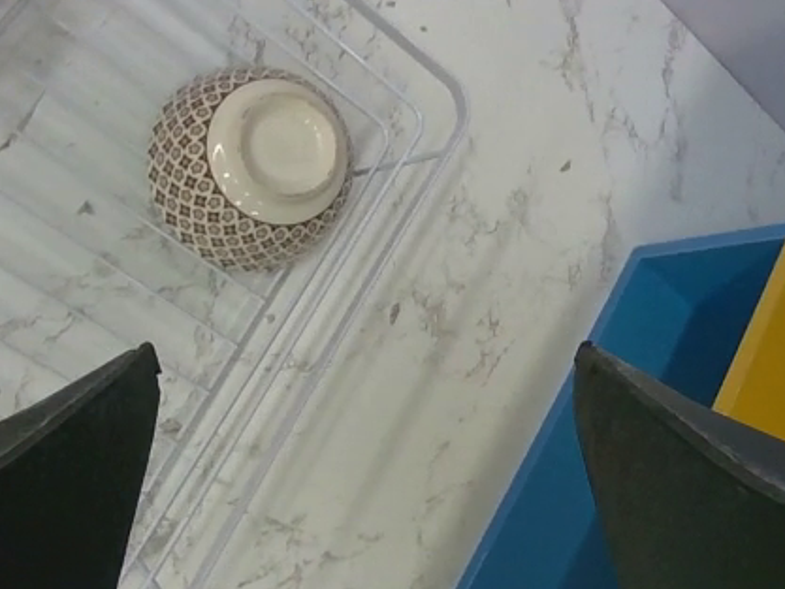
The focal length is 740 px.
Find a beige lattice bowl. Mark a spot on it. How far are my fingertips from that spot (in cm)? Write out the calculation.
Where the fingertips would meet: at (363, 370), depth ~ 14.9 cm
Beige lattice bowl: at (249, 175), depth ~ 35.3 cm
Ahead = object depth - fingertip depth = 35.3 - 14.9 = 20.4 cm
Right of the fingertips ~ -5.7 cm
Down from the fingertips ~ -6.4 cm
Straight-line distance = sqrt(ahead**2 + right**2 + down**2) = sqrt(20.4**2 + (-5.7)**2 + (-6.4)**2) = 22.1 cm
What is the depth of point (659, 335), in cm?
53.6
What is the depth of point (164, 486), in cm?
40.1
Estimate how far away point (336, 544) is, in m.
0.44
